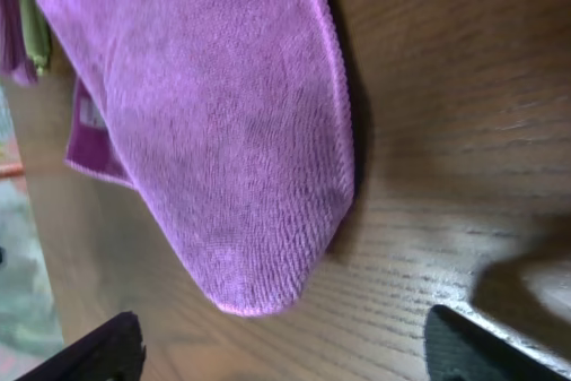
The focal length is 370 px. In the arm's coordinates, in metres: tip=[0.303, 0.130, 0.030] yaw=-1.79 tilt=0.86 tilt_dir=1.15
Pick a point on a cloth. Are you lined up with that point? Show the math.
Cloth: at (214, 78)
Where the gripper would land if lowered straight down: (373, 282)
Offset right in the image: about -0.072 m
Offset up in the image: about 0.067 m
Image right, in the arm's axes = (cos(yaw), sin(yaw)) = (cos(-1.79), sin(-1.79)) = (-0.217, -0.976)
Image up, in the arm's axes = (-sin(yaw), cos(yaw)) = (0.976, -0.217)
Move = offset right * image right + offset up * image up = -0.072 * (-0.217, -0.976) + 0.067 * (0.976, -0.217) = (0.081, 0.056) m
New position = tip + move = (0.303, 0.130) + (0.081, 0.056) = (0.384, 0.186) m
Distance to move = sqrt(0.081^2 + 0.056^2) = 0.098 m
Lined up (within 0.02 m)? 0.098 >= 0.02, so no
